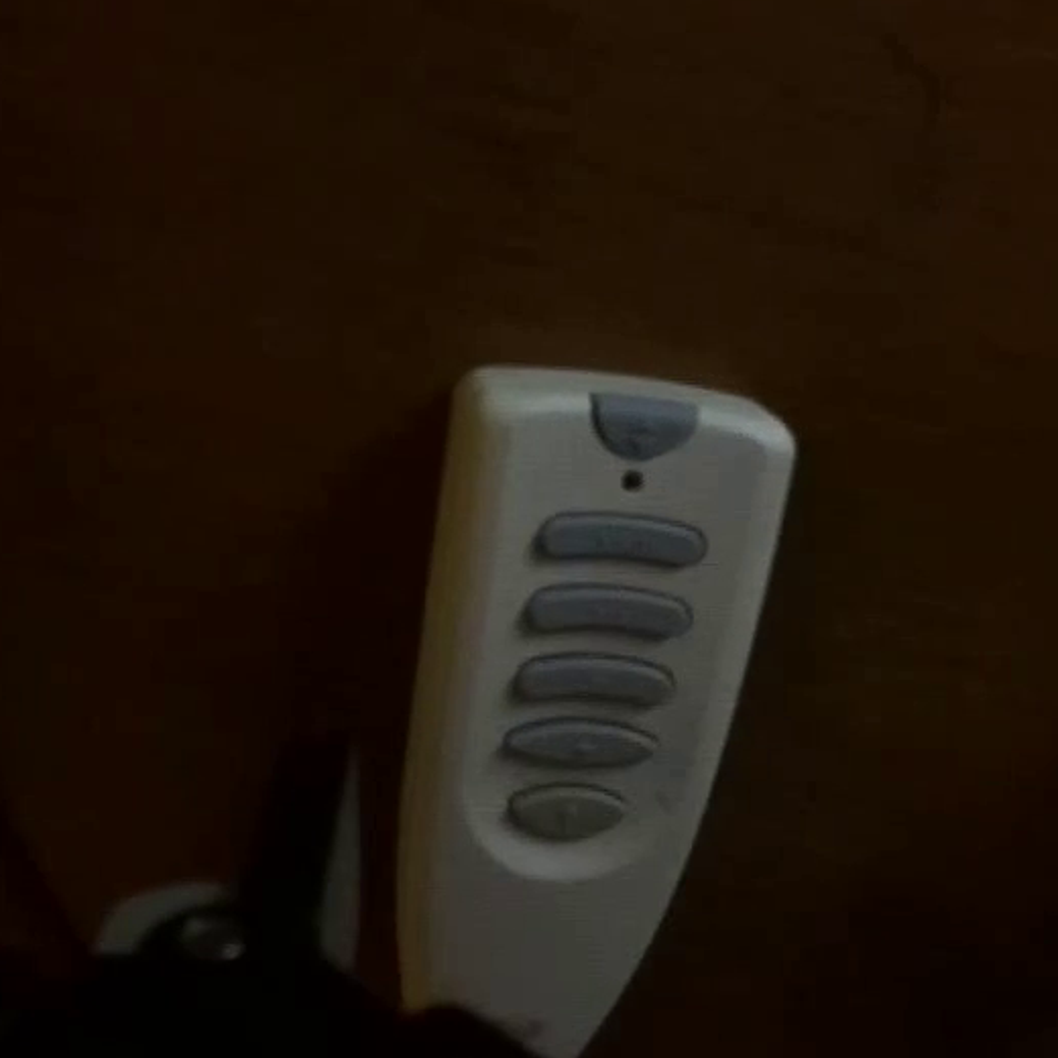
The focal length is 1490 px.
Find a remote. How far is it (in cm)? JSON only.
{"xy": [605, 696], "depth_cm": 22.8}
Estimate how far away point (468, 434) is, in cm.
21.4
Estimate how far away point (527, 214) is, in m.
0.213
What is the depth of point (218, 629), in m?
0.235
